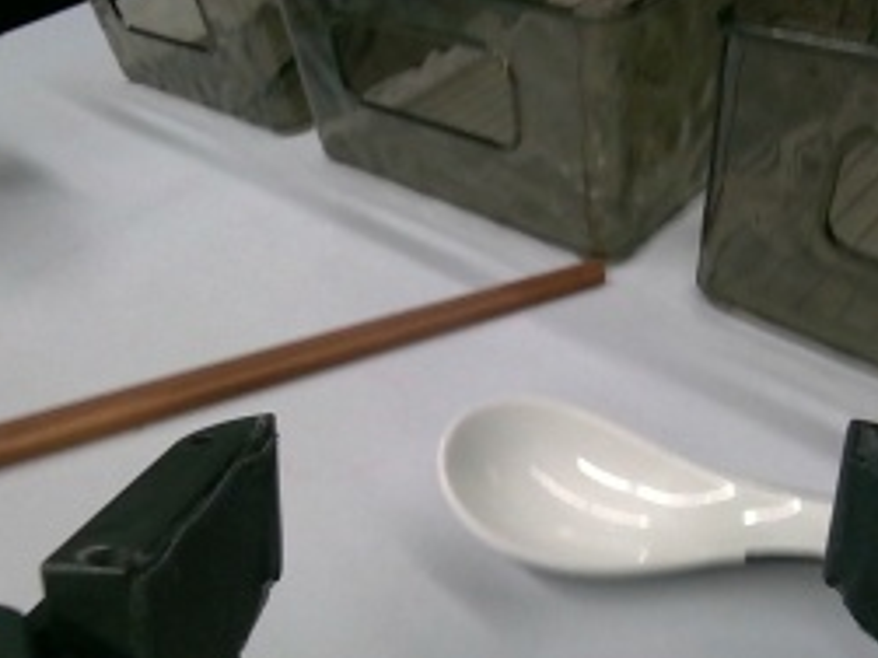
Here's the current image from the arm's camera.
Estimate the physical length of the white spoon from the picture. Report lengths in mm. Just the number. 67
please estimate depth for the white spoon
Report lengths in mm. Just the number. 171
